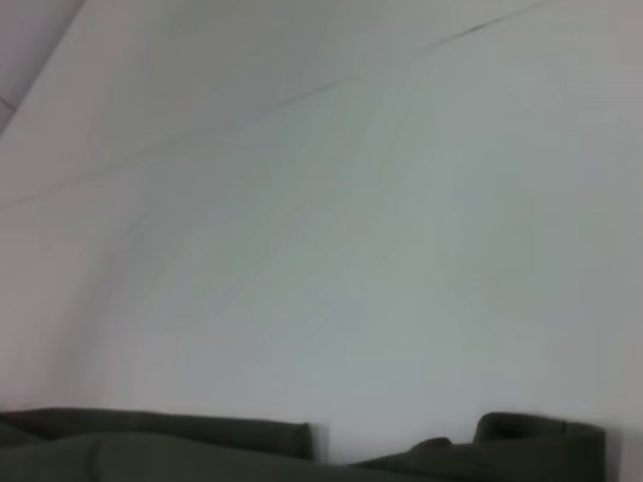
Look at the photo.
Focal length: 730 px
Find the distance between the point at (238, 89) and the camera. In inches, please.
23.0 inches

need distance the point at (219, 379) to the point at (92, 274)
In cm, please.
21.7 centimetres

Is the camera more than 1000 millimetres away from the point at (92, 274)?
no

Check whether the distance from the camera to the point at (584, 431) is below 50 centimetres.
yes

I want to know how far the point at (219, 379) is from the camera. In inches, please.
15.2 inches

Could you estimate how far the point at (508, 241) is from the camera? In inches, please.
12.2 inches

